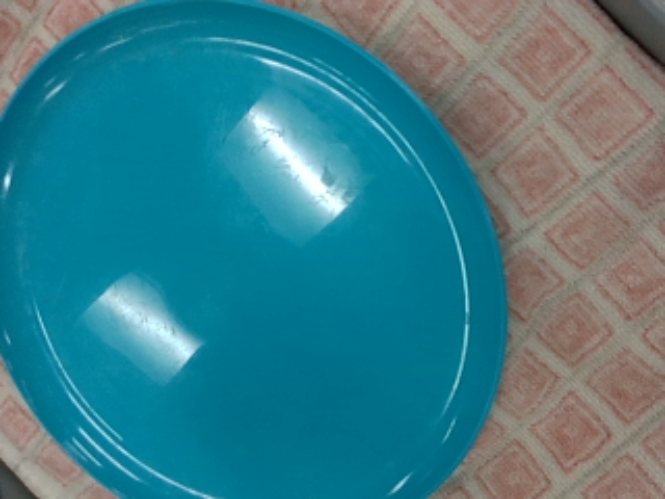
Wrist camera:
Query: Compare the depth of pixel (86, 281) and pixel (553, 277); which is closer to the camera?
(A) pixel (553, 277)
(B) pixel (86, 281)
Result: (A) pixel (553, 277)
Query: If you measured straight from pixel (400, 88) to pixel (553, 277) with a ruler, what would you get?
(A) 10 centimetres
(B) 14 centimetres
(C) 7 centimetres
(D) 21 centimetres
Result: (C) 7 centimetres
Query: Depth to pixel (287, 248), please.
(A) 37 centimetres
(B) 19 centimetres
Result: (B) 19 centimetres
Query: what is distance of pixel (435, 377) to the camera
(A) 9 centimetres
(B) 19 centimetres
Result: (B) 19 centimetres
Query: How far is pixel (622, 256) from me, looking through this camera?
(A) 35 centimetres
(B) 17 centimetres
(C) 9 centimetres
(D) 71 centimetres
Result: (B) 17 centimetres
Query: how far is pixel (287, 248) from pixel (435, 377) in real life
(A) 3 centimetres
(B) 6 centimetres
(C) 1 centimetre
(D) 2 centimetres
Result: (B) 6 centimetres
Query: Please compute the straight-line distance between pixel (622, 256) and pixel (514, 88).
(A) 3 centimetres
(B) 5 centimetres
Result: (B) 5 centimetres
